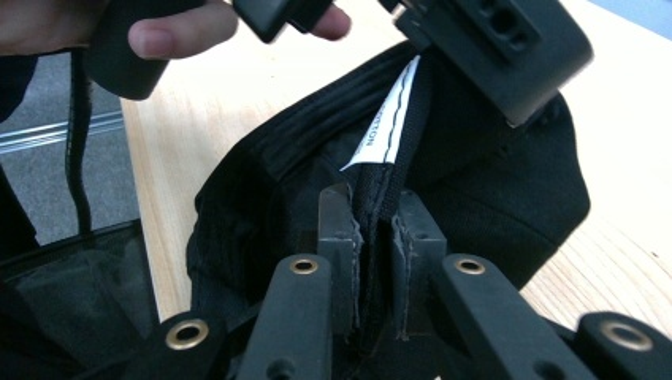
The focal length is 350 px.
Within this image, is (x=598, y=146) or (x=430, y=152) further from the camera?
(x=598, y=146)

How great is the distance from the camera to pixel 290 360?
48 mm

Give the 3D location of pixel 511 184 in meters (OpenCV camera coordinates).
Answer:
(0.056, -0.002, 0.109)

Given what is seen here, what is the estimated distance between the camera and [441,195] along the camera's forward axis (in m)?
0.111

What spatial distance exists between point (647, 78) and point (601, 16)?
156 millimetres

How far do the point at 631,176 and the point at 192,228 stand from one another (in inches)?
11.84

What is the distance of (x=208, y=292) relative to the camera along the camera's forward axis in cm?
16.1

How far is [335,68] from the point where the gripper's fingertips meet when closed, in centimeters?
22.6

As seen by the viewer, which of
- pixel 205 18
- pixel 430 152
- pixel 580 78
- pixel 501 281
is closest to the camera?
pixel 501 281

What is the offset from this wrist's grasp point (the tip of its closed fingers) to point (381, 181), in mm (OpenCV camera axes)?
(3, -9, -26)

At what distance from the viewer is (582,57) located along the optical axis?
0.208 feet

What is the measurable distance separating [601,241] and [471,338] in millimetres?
208

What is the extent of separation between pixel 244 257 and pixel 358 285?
9.5 cm

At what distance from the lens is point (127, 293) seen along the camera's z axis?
0.274 meters

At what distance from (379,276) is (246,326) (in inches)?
1.48

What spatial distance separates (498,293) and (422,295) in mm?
19

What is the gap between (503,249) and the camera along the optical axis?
110 mm

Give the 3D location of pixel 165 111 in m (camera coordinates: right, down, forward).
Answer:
(-0.125, -0.057, 0.252)

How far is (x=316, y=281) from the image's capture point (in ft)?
0.213

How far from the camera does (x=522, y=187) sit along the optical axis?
4.29 inches

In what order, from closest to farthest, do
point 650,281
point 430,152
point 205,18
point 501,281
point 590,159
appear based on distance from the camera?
point 501,281 → point 430,152 → point 205,18 → point 650,281 → point 590,159

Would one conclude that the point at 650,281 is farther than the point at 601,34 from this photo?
No

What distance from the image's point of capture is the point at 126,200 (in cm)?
93.8

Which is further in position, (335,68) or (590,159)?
(335,68)

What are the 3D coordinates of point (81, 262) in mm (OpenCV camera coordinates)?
(-215, 61, 289)

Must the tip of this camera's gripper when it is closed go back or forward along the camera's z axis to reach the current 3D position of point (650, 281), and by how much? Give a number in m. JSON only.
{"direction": "forward", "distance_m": 0.080}

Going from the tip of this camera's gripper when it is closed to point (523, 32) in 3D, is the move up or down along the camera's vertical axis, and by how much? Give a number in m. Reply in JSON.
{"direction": "up", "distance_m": 0.034}
